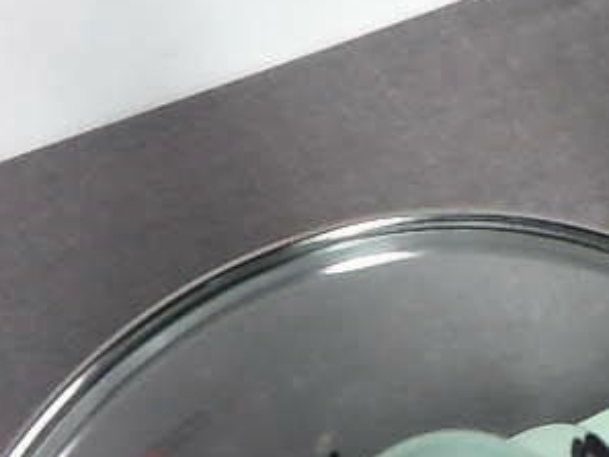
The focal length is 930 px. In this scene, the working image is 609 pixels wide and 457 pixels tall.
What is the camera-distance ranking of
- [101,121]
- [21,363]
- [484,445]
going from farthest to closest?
[101,121]
[21,363]
[484,445]

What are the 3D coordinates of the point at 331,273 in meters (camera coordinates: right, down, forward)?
(0.005, 0.009, 0.181)

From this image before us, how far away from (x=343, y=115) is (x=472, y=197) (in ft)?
0.332

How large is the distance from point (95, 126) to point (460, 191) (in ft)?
0.742

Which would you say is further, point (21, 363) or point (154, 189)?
point (154, 189)

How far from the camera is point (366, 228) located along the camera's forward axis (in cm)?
18.1

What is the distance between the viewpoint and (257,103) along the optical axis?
60.0cm

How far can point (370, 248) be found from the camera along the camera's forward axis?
0.593ft

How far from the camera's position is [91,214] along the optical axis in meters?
0.563

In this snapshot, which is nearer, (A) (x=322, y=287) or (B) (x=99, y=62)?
(A) (x=322, y=287)

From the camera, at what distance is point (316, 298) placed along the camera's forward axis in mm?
181

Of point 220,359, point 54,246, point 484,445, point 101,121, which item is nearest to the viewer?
point 484,445

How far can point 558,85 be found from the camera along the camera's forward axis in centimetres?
58.3

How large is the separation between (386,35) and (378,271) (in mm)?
463

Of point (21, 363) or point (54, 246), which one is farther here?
point (54, 246)

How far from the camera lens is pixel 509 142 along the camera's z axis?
1.838 feet

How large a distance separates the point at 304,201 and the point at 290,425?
0.374 m

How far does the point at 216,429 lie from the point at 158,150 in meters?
0.426

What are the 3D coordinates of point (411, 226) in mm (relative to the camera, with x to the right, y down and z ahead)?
(21, 0, 181)

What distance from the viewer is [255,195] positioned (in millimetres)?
559

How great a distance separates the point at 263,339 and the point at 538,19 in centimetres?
49.6

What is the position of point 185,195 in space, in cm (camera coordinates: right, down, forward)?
(-6.8, -1.9, 56.5)

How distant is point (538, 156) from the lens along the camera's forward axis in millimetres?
552
